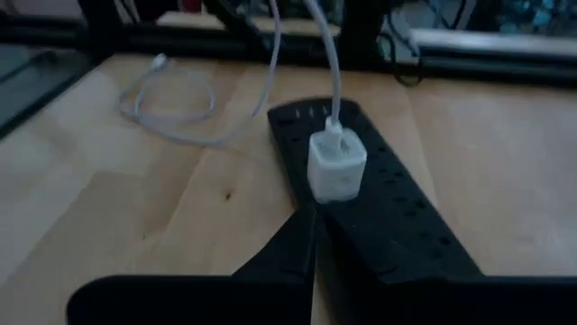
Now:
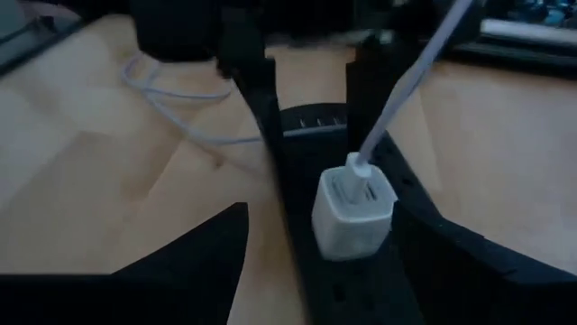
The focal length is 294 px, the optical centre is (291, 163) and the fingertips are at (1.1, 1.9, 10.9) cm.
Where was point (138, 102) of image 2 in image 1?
[148, 136]
